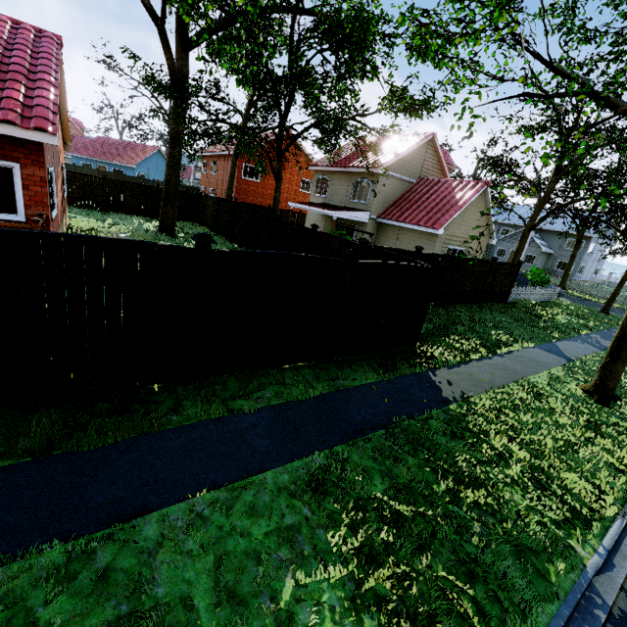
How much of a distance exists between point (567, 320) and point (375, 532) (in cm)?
1926

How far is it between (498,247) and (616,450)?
47720 mm

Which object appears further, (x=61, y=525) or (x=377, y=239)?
(x=377, y=239)

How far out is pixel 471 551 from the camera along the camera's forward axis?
376 cm

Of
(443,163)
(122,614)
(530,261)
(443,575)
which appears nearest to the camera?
(122,614)

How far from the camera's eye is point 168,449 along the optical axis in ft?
13.8

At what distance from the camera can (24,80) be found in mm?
8164

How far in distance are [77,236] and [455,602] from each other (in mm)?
5939

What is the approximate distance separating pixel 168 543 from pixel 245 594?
0.92 meters

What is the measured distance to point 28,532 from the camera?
2.99 m

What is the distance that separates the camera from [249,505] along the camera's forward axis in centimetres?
369

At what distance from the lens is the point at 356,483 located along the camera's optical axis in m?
4.29

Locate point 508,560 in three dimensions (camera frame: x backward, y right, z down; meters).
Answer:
(-3.67, 2.29, 2.89)

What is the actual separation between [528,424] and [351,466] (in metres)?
4.29

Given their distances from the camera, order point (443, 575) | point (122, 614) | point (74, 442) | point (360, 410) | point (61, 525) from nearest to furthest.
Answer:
point (122, 614), point (61, 525), point (443, 575), point (74, 442), point (360, 410)

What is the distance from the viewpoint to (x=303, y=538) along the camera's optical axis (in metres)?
3.47

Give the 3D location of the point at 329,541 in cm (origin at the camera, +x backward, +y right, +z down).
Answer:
(-348, 18, 253)

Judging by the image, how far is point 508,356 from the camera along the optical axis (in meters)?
10.3

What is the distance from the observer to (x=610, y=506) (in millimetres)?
4934

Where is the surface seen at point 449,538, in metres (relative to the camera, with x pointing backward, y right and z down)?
(-3.84, 1.66, 2.75)

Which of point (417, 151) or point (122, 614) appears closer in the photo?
point (122, 614)

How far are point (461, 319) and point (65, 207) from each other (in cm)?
1857
